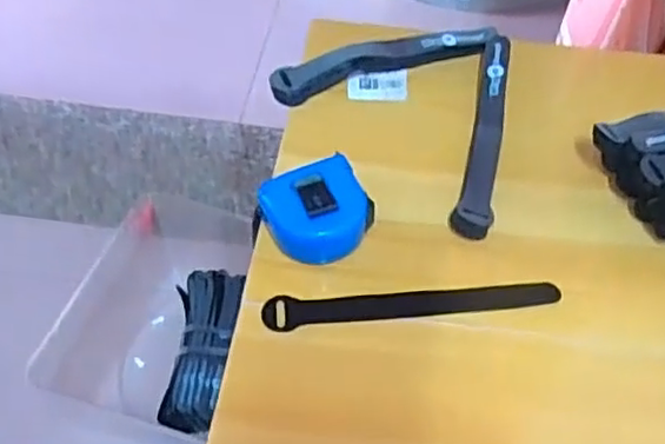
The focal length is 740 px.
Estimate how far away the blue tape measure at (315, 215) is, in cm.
51.6
